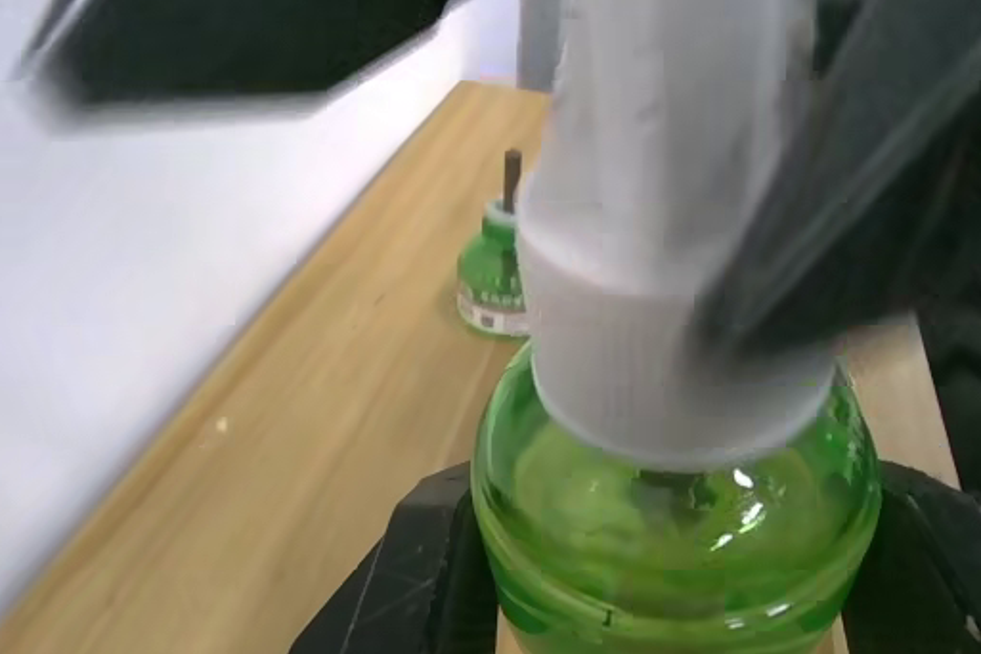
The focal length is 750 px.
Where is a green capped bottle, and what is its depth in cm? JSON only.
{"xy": [675, 532], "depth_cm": 6.6}
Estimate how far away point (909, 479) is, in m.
0.08
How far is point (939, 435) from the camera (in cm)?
30.7
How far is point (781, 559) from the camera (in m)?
0.07
